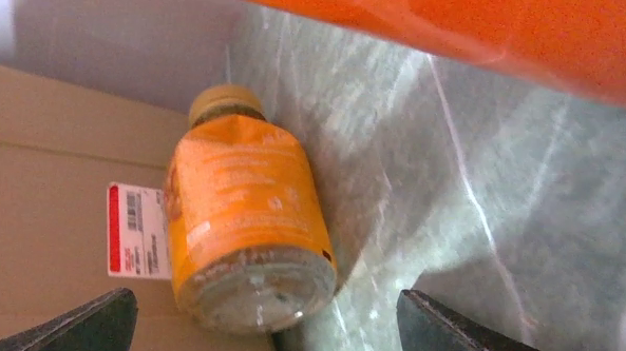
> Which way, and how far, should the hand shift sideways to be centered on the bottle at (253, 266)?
Left: 0.006 m.
